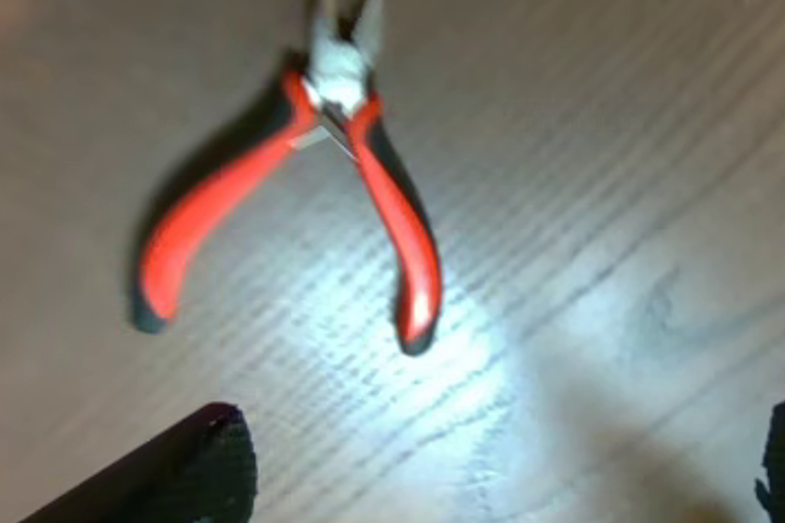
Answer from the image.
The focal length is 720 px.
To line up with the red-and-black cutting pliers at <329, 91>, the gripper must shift left.
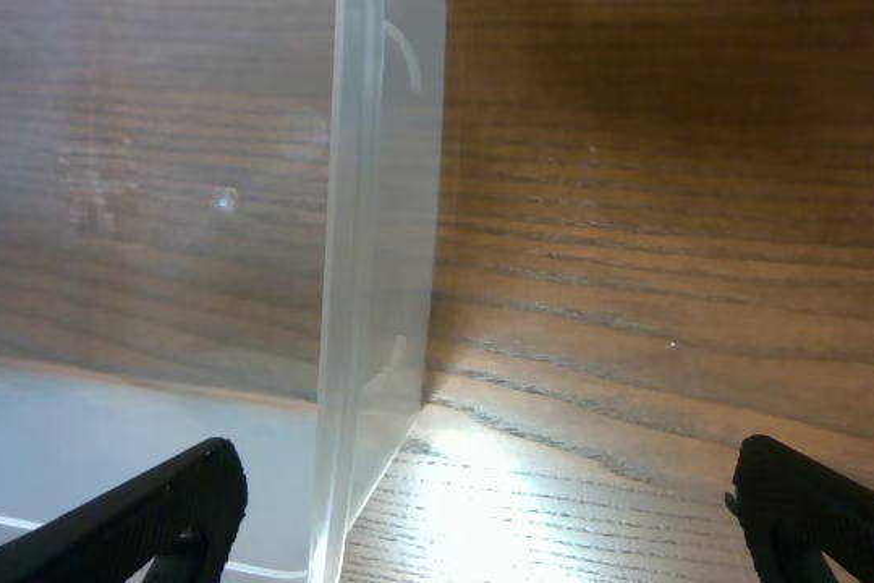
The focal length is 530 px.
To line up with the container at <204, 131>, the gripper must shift left.
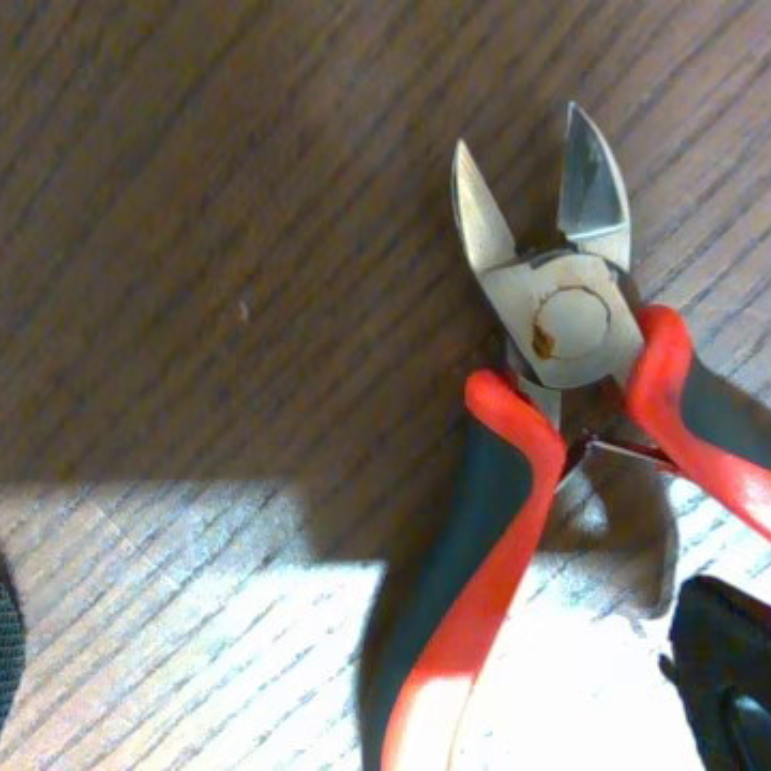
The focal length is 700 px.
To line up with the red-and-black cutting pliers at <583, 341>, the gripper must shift right.
